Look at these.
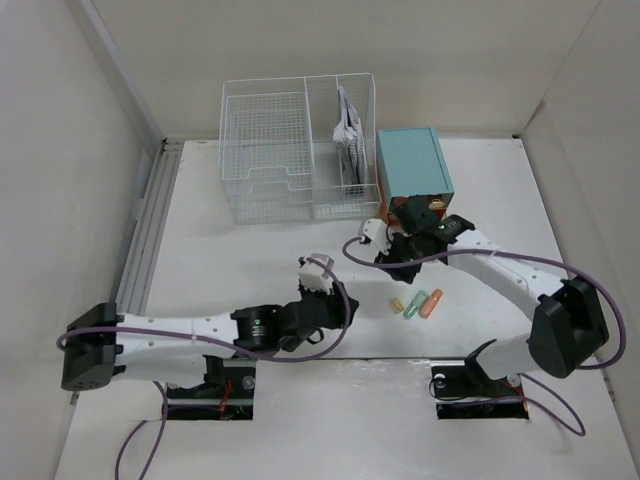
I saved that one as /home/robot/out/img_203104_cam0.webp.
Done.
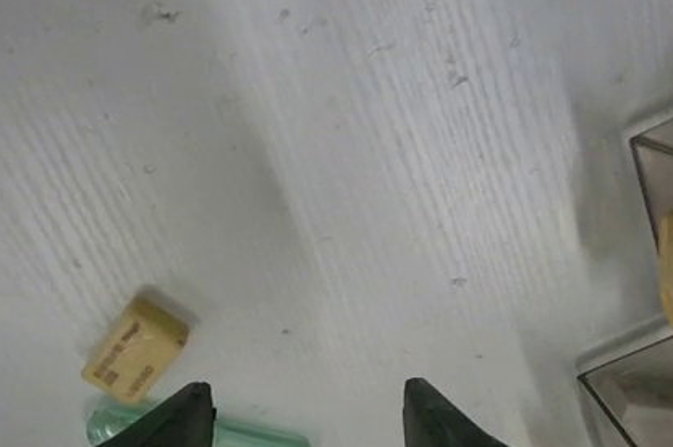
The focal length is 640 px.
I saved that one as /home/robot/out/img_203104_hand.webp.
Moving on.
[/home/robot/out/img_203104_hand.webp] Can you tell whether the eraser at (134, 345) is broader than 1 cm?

Yep.

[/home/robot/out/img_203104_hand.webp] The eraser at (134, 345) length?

3.6 cm.

